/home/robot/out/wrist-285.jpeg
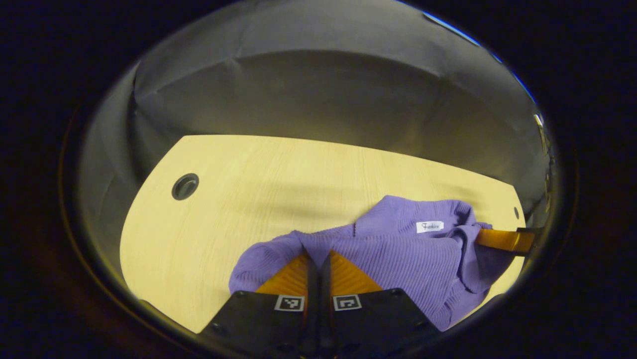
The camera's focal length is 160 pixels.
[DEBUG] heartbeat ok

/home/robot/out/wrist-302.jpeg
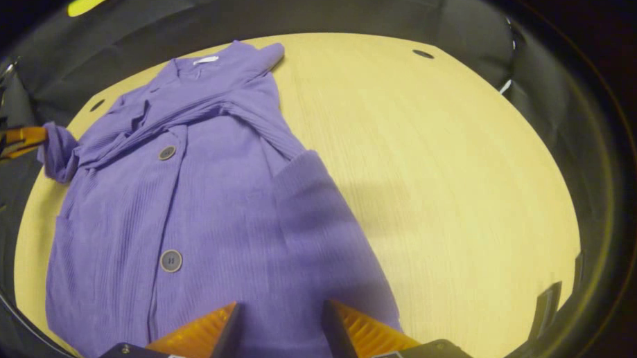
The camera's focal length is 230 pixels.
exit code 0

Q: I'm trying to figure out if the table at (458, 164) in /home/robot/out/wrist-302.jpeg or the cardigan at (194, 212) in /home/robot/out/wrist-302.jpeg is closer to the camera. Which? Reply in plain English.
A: Of the table at (458, 164) in /home/robot/out/wrist-302.jpeg and the cardigan at (194, 212) in /home/robot/out/wrist-302.jpeg, the shallower in depth is the cardigan.
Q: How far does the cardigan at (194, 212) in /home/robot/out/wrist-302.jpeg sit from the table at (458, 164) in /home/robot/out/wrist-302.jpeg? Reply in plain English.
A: The distance of the table at (458, 164) in /home/robot/out/wrist-302.jpeg from the cardigan at (194, 212) in /home/robot/out/wrist-302.jpeg is about 0.259 m.
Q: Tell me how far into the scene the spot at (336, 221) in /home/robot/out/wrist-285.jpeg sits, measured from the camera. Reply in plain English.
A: As far as I can tell, the spot at (336, 221) in /home/robot/out/wrist-285.jpeg is 0.199 m from the camera.
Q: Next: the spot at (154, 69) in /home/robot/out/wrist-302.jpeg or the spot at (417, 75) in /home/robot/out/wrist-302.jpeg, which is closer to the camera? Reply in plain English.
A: Of the spot at (154, 69) in /home/robot/out/wrist-302.jpeg and the spot at (417, 75) in /home/robot/out/wrist-302.jpeg, the shallower in depth is the spot at (417, 75) in /home/robot/out/wrist-302.jpeg.
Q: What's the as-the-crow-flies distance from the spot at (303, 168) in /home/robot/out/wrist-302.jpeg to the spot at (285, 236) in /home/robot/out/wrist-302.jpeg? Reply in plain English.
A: distance from the spot at (303, 168) in /home/robot/out/wrist-302.jpeg to the spot at (285, 236) in /home/robot/out/wrist-302.jpeg is roughly 0.053 m
